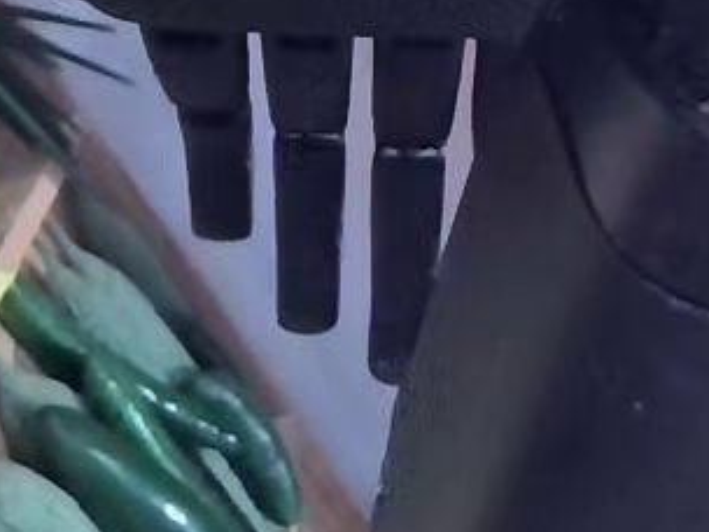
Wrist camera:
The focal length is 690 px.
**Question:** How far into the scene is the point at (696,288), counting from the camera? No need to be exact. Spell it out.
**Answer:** Four centimetres

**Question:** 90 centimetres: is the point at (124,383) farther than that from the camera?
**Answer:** No

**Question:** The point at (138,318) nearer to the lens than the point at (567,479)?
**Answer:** No

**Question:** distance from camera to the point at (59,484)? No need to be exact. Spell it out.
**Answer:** Forty-two centimetres

